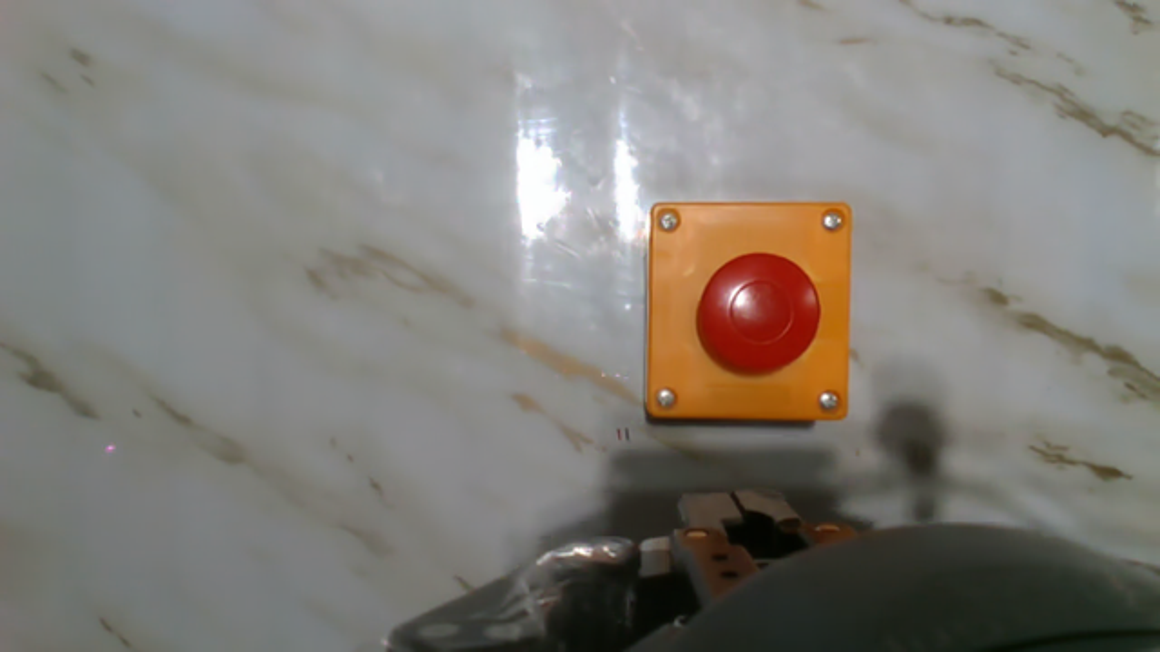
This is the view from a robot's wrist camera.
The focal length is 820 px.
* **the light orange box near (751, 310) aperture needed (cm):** 7
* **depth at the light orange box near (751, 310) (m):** 0.28
